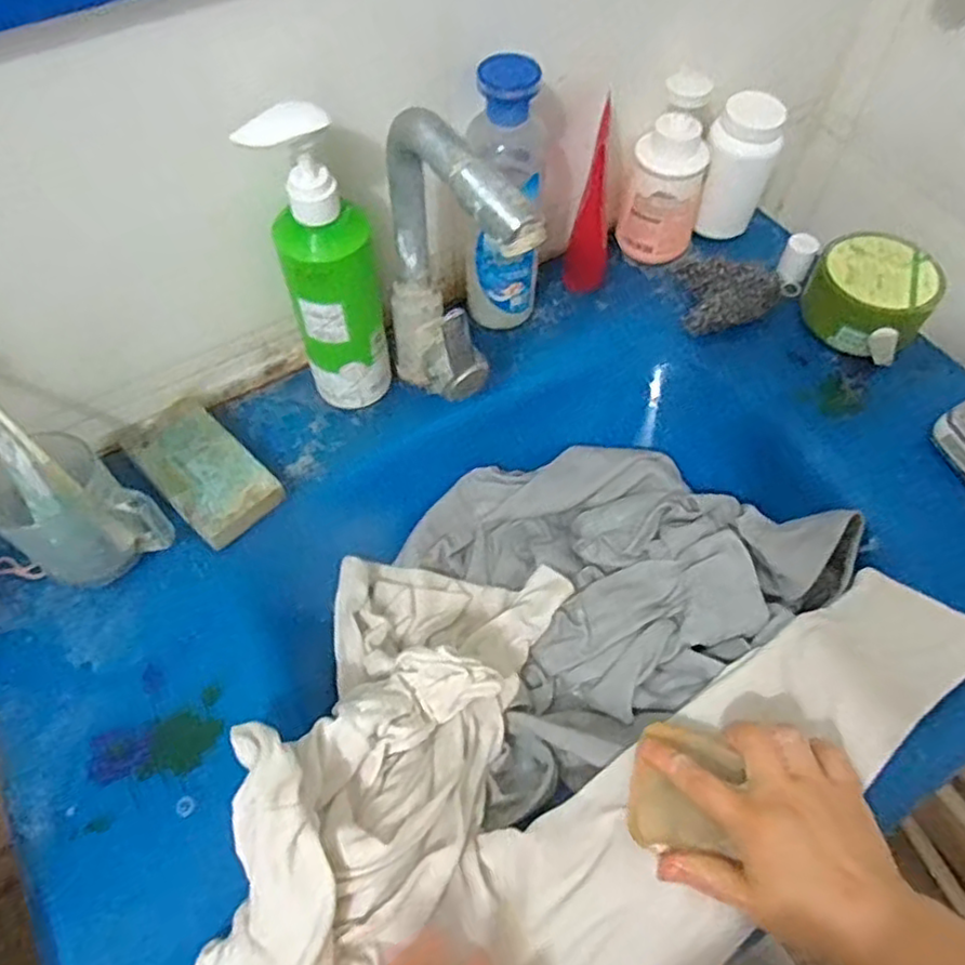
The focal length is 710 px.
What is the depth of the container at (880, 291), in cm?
64.3
